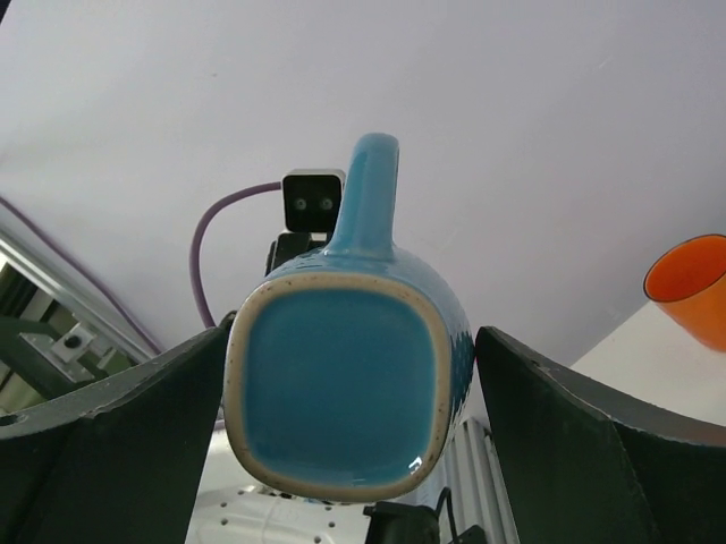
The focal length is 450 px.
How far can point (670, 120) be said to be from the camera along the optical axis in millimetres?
563

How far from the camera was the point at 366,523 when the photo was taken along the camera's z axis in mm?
436

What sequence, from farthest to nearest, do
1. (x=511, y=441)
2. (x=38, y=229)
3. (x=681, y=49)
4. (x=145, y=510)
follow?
(x=38, y=229), (x=681, y=49), (x=511, y=441), (x=145, y=510)

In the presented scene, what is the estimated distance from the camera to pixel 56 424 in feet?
0.228

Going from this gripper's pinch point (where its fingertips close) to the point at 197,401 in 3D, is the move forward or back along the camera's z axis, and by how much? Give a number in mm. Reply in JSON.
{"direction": "back", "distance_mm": 29}

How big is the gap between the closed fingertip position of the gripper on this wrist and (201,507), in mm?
399

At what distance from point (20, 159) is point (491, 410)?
823mm

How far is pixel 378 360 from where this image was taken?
0.097 m

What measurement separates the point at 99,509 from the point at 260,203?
0.609m

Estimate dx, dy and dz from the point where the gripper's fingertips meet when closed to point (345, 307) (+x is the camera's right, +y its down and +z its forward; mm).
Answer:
(0, -13, -53)

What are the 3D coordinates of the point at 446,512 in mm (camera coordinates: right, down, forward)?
(111, 315, 586)

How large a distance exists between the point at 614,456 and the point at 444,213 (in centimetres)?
58.1

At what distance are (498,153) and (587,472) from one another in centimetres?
57.7

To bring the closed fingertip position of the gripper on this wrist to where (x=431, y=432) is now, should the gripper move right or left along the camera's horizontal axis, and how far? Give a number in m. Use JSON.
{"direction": "right", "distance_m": 0.019}

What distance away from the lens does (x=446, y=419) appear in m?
0.097

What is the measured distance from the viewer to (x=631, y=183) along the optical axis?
1.941 feet

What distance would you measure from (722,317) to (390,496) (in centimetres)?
44.9

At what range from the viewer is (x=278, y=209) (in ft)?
2.153

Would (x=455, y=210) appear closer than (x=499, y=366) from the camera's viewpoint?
No

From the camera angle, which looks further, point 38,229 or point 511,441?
point 38,229

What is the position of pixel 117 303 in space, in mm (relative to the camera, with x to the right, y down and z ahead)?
(-413, 46, 743)

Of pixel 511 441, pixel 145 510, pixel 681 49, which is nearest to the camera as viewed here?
pixel 145 510

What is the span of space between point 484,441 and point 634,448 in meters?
0.666

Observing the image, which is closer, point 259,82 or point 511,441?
point 511,441

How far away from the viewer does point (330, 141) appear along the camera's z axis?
2.036ft

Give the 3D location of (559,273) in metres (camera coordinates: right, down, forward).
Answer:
(0.285, -0.003, 0.641)

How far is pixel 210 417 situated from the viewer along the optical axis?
0.430 ft
